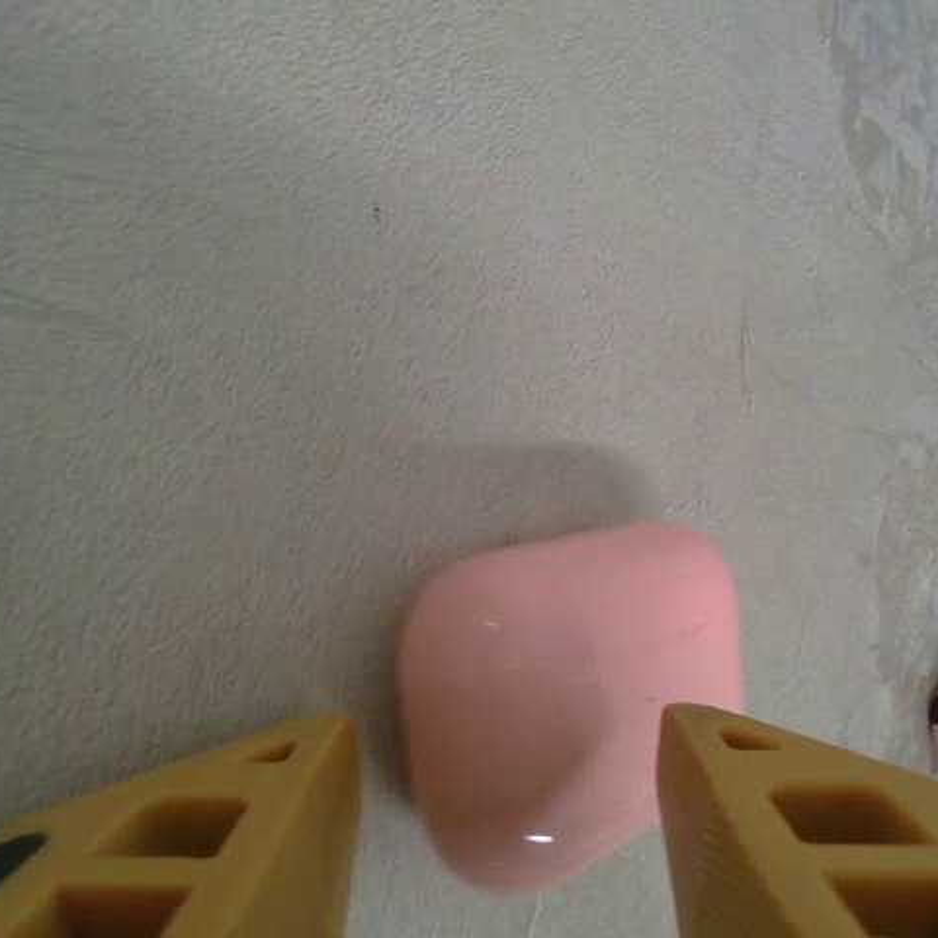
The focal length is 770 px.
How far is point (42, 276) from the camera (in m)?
0.081
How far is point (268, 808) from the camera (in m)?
0.067
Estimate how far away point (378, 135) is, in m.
0.108
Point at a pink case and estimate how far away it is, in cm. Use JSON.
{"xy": [546, 653], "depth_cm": 9.5}
